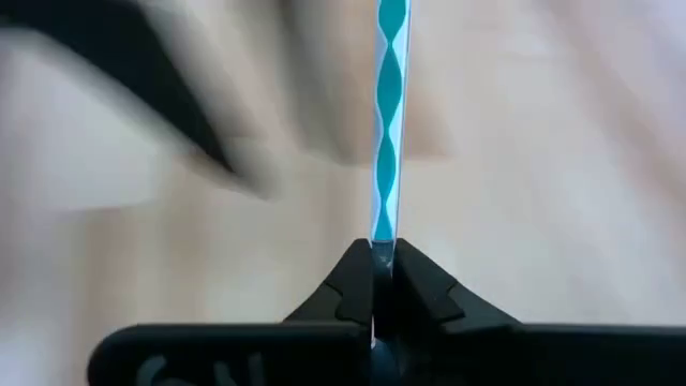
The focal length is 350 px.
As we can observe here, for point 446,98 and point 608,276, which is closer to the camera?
point 608,276

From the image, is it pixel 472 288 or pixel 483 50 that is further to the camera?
pixel 483 50

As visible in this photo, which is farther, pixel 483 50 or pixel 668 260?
pixel 483 50

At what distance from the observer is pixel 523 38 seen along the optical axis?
21.1cm

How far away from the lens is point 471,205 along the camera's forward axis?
0.163 meters

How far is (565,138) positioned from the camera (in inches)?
7.04

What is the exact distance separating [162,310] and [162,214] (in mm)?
43

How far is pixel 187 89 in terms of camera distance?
0.286ft

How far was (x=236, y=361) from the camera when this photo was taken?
1.39 inches

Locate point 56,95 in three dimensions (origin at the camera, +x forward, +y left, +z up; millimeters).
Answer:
(189, 161, 54)

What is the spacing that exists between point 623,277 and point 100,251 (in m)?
0.228

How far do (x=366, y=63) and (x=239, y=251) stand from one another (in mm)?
125

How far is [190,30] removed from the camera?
8.34 inches

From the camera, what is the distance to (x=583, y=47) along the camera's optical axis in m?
0.208

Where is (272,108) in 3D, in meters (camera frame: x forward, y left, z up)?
(0.186, 0.041, 0.046)

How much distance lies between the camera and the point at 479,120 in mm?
184

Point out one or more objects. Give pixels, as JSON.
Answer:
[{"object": "teal handle", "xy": [382, 245]}, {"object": "teal-blue handle", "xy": [387, 129]}]

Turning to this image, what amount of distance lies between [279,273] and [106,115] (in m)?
0.130
